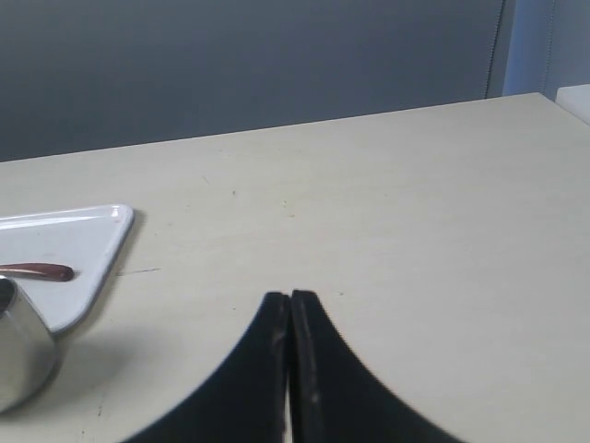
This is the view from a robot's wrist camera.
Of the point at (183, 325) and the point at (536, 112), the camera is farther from the point at (536, 112).
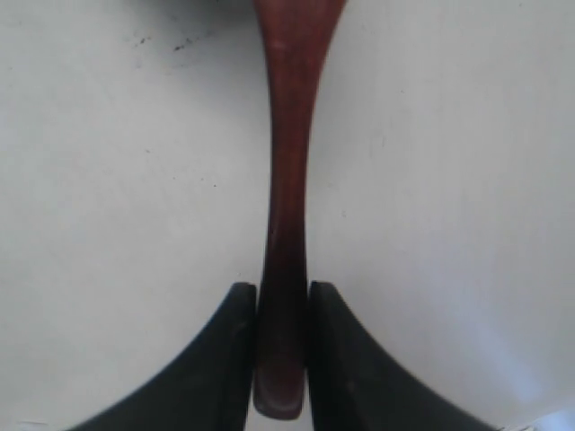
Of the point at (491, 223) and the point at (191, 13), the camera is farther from the point at (491, 223).
